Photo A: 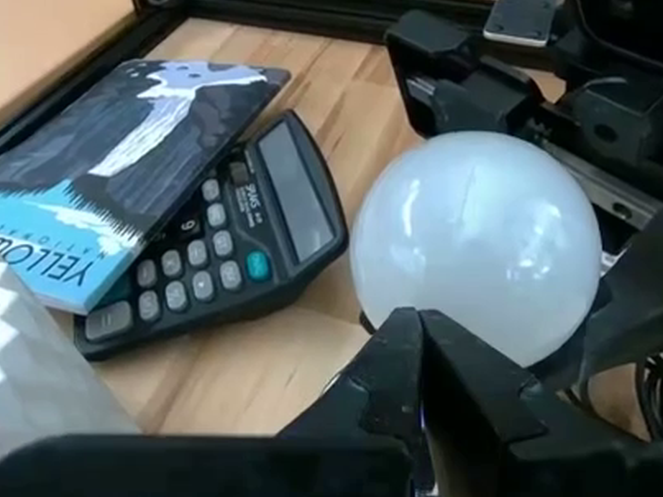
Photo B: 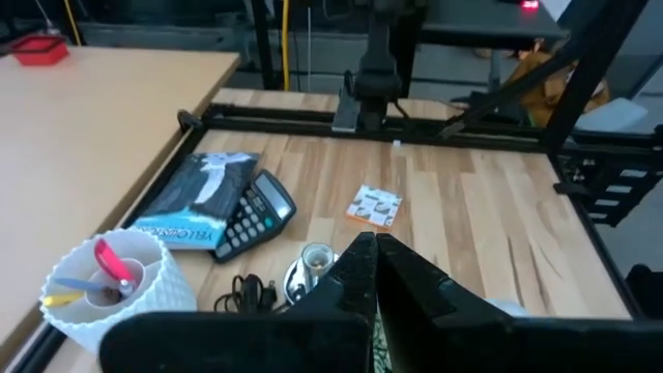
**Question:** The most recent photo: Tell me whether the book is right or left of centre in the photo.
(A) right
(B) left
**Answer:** B

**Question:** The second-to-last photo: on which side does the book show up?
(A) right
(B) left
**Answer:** B

